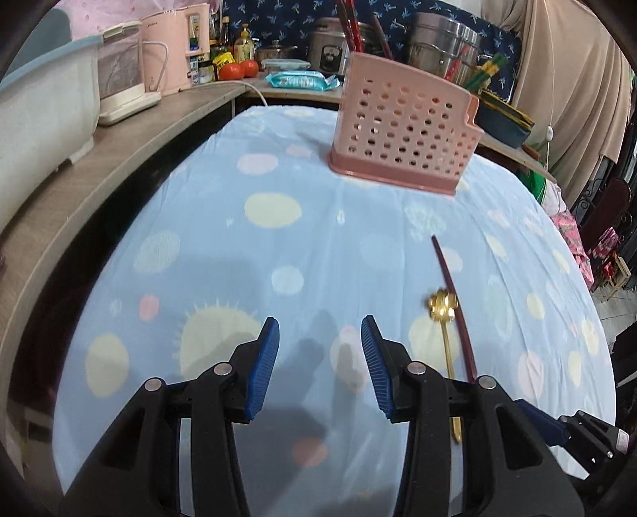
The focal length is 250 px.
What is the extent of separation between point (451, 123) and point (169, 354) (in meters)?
0.338

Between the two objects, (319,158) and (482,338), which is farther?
(319,158)

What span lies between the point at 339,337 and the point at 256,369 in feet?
0.268

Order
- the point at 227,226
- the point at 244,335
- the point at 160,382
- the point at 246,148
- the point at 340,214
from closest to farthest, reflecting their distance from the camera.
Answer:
the point at 160,382
the point at 244,335
the point at 227,226
the point at 340,214
the point at 246,148

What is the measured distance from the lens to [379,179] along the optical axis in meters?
0.275

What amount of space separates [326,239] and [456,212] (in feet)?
0.584

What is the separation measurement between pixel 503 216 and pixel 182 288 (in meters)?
0.405

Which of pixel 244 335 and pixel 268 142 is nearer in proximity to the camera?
pixel 244 335

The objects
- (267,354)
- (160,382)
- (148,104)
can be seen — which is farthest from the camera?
(148,104)

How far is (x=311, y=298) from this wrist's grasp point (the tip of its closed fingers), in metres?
0.037

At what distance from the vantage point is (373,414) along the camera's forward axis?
120 millimetres

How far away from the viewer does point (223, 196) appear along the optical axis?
0.222 m

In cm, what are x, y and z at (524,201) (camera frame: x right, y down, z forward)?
(41.9, -11.5, 36.0)

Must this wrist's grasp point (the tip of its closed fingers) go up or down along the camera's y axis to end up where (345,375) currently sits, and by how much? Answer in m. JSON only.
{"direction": "down", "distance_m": 0.036}

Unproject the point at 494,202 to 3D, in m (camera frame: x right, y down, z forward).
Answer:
(0.281, -0.089, 0.312)

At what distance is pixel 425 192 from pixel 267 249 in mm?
211

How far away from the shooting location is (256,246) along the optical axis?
0.618 ft

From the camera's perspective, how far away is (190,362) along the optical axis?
12.4 centimetres

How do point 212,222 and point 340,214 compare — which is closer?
point 212,222

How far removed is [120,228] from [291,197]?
0.191 m

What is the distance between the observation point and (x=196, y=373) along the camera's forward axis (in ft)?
0.394

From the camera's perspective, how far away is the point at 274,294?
0.165m

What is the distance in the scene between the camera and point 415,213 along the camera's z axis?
0.806 feet

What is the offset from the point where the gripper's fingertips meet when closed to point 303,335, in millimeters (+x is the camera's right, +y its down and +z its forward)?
(-9, 14, 18)

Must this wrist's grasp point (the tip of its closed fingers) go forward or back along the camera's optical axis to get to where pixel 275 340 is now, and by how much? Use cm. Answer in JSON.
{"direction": "back", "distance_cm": 2.0}

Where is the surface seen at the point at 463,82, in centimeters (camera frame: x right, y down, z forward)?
(50.7, -61.9, 58.0)

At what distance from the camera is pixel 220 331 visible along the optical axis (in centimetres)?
14.0
